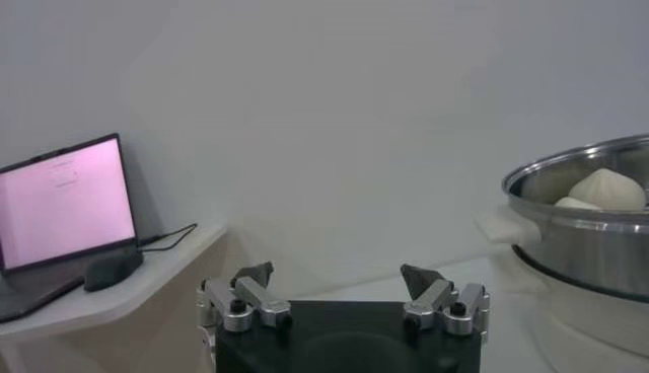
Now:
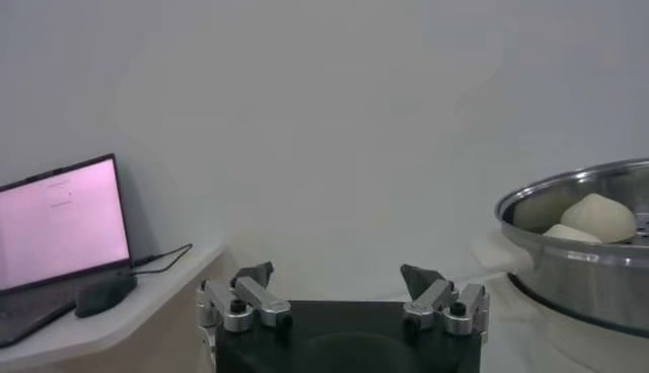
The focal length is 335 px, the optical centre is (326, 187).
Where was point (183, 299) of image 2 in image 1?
[188, 278]
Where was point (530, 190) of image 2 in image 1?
[539, 165]
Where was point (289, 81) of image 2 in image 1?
[293, 58]
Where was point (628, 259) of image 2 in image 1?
[637, 226]
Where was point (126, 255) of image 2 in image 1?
[132, 235]
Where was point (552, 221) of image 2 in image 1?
[560, 195]
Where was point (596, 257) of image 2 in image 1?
[605, 225]
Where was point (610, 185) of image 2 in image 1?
[620, 161]
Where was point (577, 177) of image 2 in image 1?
[587, 153]
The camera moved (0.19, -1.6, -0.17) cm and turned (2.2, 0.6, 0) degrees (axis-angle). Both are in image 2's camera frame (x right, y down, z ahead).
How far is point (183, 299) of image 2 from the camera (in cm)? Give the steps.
Match in image 1: (188, 278)
Lens distortion: small
Corrected for the turn = (188, 278) rotated by (-2.2, -0.6, 0) degrees = (182, 292)
Parallax in y = 292 - 299 = -7 px, too small to triangulate
Depth ≈ 75.1 cm
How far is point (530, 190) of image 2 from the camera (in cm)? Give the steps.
Match in image 1: (539, 165)
Lens distortion: small
Corrected for the turn = (539, 165) rotated by (-2.2, -0.6, 0) degrees = (534, 178)
Parallax in y = 178 - 190 = -12 px
Pixels from centre = 178 - 187 = -9 px
Depth = (focal length * move down - pixels from centre * move ahead) / parallax = (335 * (-1.6) - (-9) * (-0.17)) / (-12) = (-536 - 1.53) / (-12) = -537.53 / (-12) = 44.8 cm
